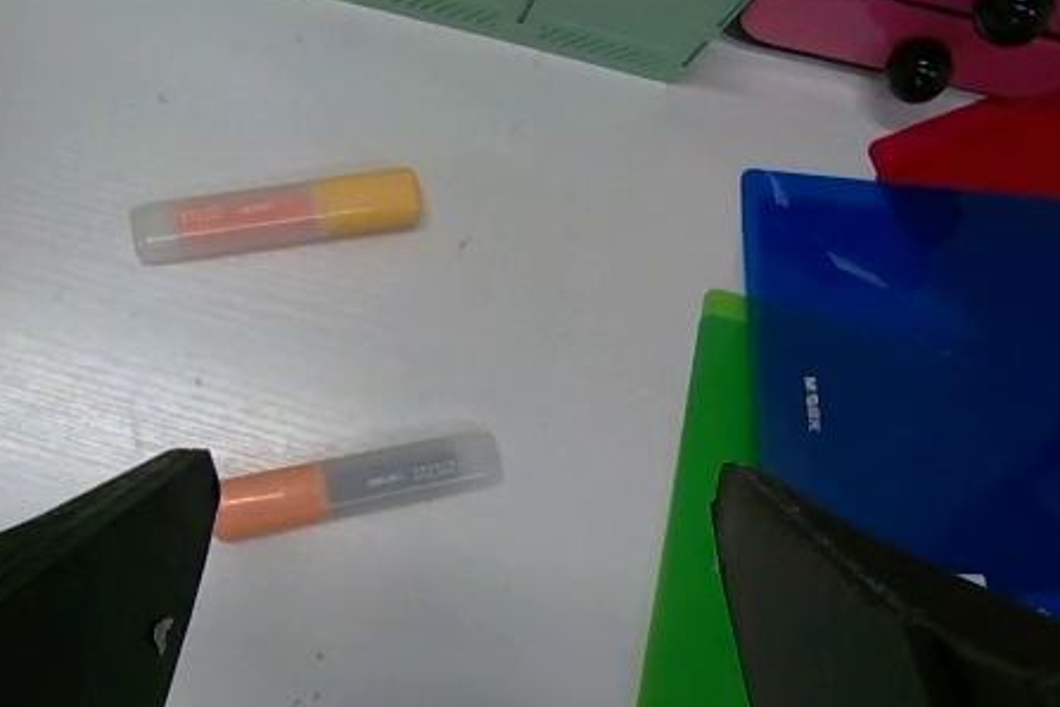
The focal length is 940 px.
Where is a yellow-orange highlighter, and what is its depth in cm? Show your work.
Position in the image: (371, 200)
Opposite edges: (133, 237), (421, 195)
Apparent size = √((421 − 133)² + (237 − 195)²) = 291 px
True size ≈ 11.9 cm
Distance = focal length × true size ÷ apparent size = 940 × 11.9 ÷ 291 = 38.4 cm
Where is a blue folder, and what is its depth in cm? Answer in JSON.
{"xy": [1004, 378], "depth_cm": 46.0}
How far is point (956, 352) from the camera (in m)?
0.457
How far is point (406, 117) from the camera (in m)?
0.416
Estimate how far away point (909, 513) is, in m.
0.432
